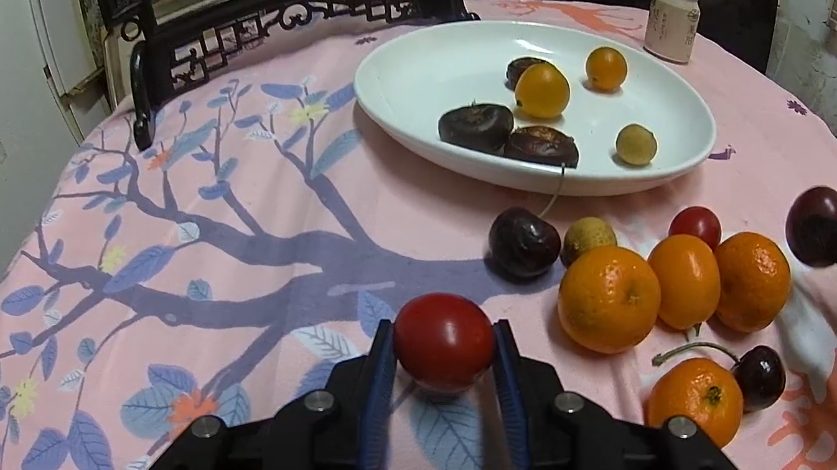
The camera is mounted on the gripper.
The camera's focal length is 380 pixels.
Viewing this photo on a small screen that starts at the top and scrolls down, which of the red tomato located at 443,336 or the dark plum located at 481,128 comes into view last?
A: the red tomato
B: the dark plum
A

Which of the red tomato located at 443,336 or the dark plum survives longer if the picture is cropped downward from its top?
A: the red tomato
B: the dark plum
A

For which would a laser rangefinder at the camera measure a shorter light flight time: the dark plum or the red tomato located at 443,336?
A: the red tomato
B: the dark plum
A

Would the red tomato located at 443,336 take up more of the picture if it were relocated to the dark plum's position?
A: no
B: yes
A

